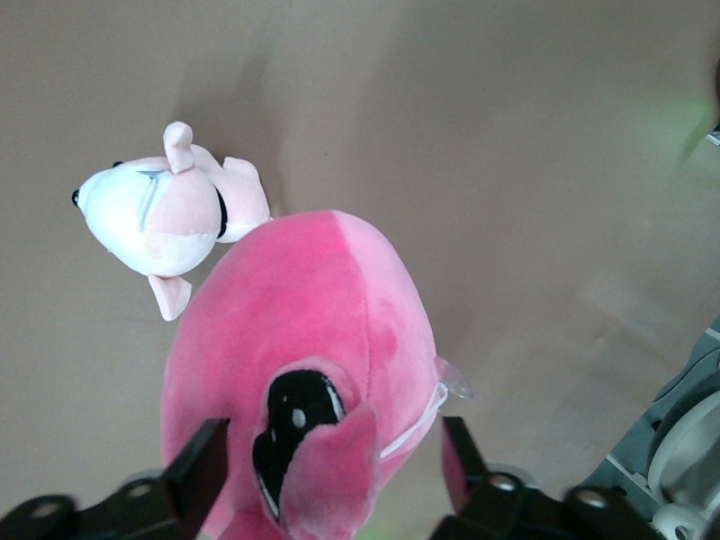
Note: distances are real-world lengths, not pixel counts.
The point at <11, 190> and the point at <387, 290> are 0.522 metres apart.
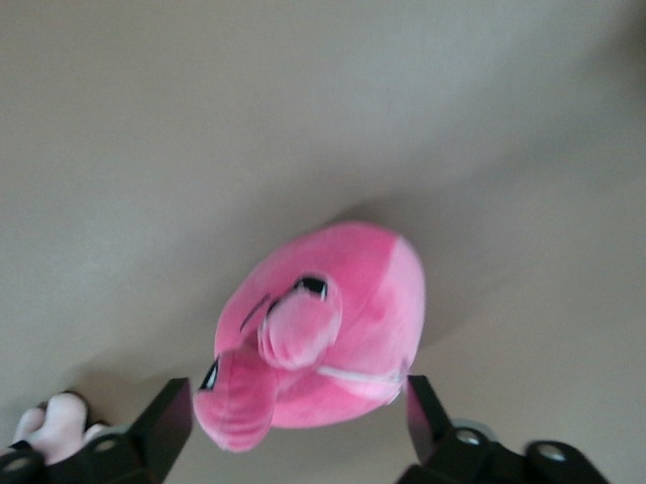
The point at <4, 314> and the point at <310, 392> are 0.408 metres apart.
